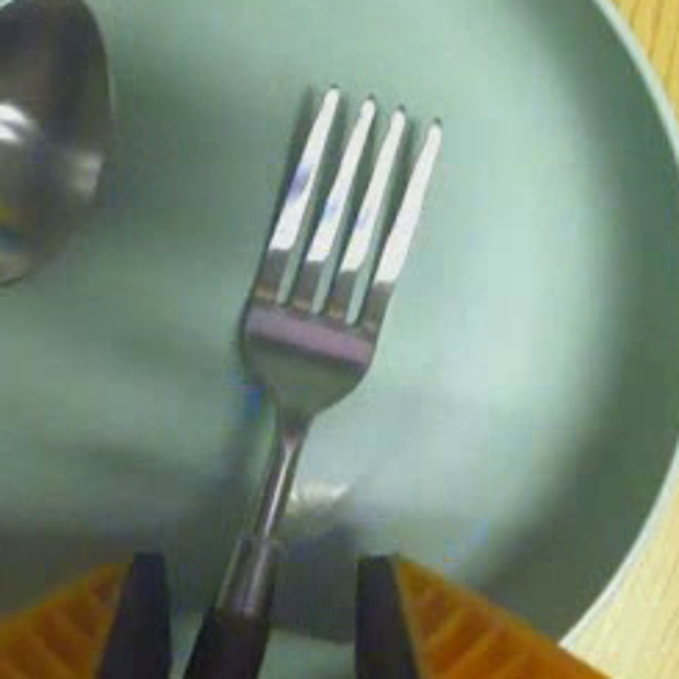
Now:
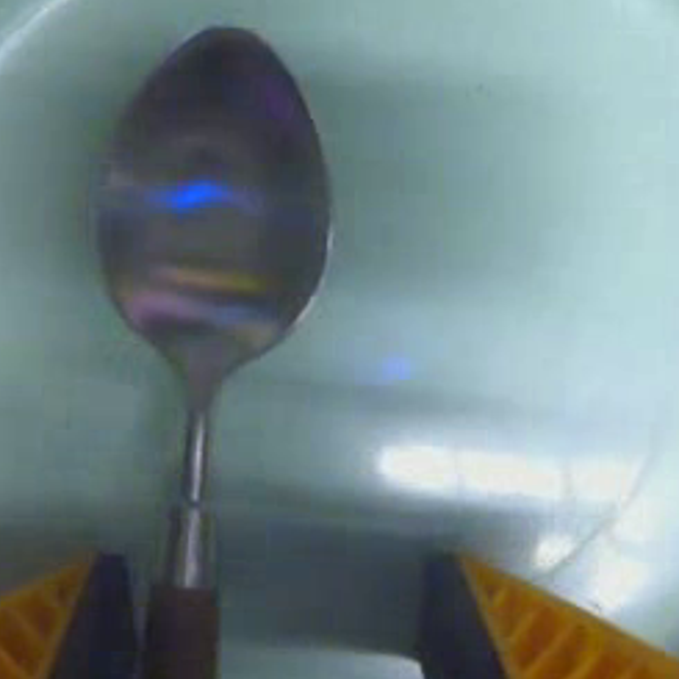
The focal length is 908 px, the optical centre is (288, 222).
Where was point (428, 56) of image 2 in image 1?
[225, 44]
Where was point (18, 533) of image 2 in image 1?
out of view
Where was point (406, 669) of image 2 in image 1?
hidden
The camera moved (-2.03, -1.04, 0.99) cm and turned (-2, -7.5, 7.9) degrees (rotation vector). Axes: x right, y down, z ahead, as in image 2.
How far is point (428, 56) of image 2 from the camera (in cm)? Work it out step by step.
In image 1: (225, 44)
Lens distortion: too large to triangulate
Estimated depth ≈ 15.8 cm
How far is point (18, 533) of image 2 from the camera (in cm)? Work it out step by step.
In image 1: out of view, so can't triangulate
Estimated depth ≈ 14.2 cm
